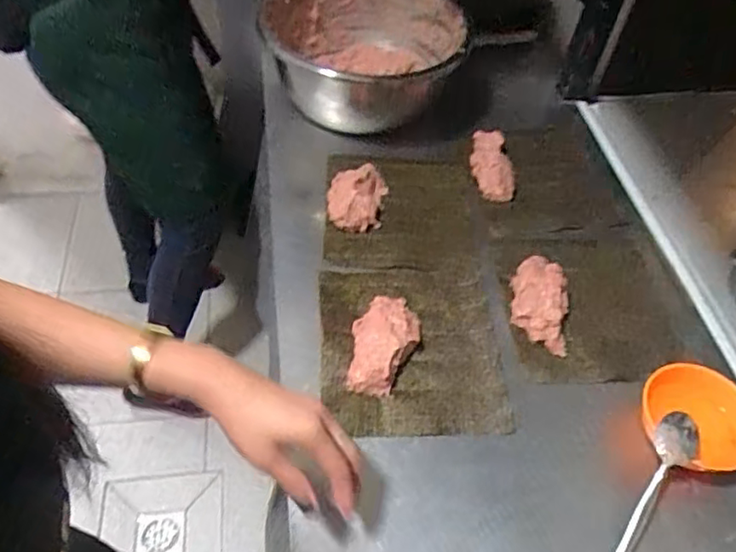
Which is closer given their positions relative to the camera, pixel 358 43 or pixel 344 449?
pixel 344 449

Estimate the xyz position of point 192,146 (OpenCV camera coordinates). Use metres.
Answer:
(-0.398, -0.293, 1.378)

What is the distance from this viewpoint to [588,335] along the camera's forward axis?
0.668 m

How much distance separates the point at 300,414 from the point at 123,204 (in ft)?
3.974

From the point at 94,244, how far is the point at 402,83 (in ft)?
4.305

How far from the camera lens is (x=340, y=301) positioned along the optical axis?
2.244 ft

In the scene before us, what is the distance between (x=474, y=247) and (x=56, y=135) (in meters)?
1.264

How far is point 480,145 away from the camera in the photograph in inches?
34.02

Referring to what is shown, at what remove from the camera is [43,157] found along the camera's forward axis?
5.304 feet

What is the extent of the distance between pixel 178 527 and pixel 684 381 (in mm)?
1109

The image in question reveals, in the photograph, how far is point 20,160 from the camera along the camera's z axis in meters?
1.656

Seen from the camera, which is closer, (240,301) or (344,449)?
(344,449)

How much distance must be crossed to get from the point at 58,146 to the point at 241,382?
1376mm

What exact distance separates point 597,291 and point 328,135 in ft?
1.405

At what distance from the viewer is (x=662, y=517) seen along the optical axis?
551mm

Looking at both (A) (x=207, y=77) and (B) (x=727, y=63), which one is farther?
(A) (x=207, y=77)

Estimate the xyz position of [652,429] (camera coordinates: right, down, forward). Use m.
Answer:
(0.265, 0.143, 0.564)

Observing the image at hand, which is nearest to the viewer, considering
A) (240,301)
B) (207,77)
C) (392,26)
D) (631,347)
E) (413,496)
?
(413,496)

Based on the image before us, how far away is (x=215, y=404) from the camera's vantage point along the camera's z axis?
45.3cm

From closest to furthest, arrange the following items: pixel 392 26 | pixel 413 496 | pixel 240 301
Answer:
pixel 413 496 → pixel 392 26 → pixel 240 301

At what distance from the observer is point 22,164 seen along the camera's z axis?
5.460ft

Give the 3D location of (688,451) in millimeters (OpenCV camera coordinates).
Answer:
(290, 159, 549)

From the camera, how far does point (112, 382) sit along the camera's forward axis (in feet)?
1.486
